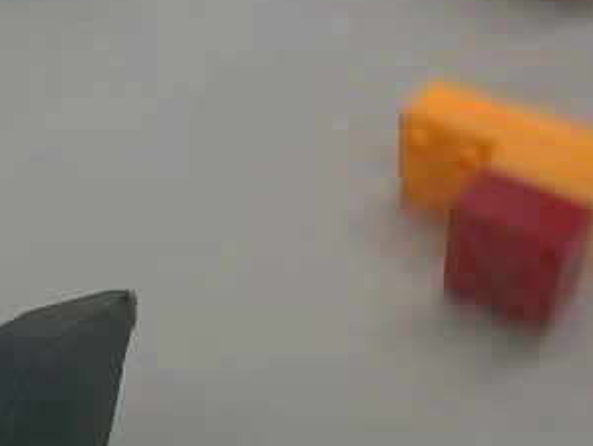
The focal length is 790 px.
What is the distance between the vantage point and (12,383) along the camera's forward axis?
0.227 feet

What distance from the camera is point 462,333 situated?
211mm

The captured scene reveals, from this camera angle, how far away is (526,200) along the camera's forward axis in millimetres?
198

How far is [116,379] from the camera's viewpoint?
0.096 m

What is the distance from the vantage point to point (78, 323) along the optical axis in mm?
84

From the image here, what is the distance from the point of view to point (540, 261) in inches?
7.52

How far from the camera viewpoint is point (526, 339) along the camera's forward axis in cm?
20.8

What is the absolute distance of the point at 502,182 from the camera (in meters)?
0.203

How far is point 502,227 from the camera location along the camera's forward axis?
194 mm

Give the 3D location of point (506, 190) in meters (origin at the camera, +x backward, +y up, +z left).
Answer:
(-0.201, 0.008, -0.054)
